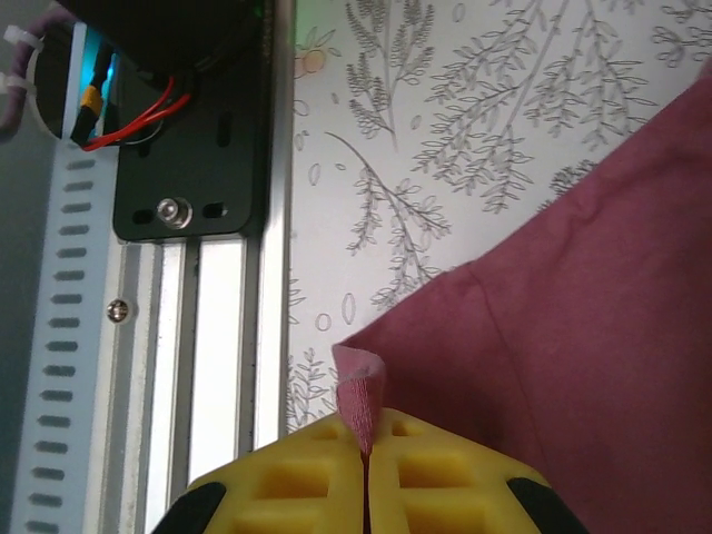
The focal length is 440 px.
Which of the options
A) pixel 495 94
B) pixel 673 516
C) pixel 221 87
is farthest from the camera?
pixel 221 87

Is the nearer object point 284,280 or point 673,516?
point 673,516

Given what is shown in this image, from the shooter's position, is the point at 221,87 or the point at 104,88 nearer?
the point at 221,87

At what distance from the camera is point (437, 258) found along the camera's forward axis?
6.17 inches

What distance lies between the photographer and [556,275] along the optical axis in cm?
14.1

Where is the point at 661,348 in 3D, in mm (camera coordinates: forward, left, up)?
(128, -90, -24)

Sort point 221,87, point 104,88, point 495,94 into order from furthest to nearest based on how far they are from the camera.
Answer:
point 104,88
point 221,87
point 495,94

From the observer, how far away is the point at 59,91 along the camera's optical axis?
0.224 meters

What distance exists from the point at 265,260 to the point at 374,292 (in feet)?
0.155

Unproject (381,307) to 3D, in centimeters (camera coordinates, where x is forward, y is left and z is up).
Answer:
(16.0, -0.8, -1.5)

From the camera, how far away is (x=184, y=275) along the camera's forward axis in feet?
0.604

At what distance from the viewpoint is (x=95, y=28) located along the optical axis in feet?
0.497

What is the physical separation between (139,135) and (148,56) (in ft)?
0.120

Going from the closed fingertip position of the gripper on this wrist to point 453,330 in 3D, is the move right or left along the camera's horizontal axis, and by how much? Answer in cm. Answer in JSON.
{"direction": "right", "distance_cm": 3.1}

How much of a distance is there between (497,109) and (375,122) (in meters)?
0.046

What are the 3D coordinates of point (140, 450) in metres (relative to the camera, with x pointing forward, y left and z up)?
(0.177, 0.090, -0.075)

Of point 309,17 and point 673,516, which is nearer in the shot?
point 673,516

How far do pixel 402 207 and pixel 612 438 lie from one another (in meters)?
0.101

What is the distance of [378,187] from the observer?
0.167 m

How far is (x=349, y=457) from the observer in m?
0.071

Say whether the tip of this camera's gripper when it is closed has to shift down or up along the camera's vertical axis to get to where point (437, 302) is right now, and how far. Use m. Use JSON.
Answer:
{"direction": "up", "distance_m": 0.023}

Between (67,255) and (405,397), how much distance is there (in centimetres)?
17.2

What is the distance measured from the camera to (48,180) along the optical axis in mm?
217

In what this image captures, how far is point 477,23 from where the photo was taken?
166 mm

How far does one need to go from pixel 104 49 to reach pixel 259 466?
0.239 metres

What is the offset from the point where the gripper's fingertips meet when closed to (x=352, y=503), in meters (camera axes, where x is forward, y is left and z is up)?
(-0.034, 0.002, 0.003)

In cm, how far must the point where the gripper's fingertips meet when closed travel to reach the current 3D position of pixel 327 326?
7.3
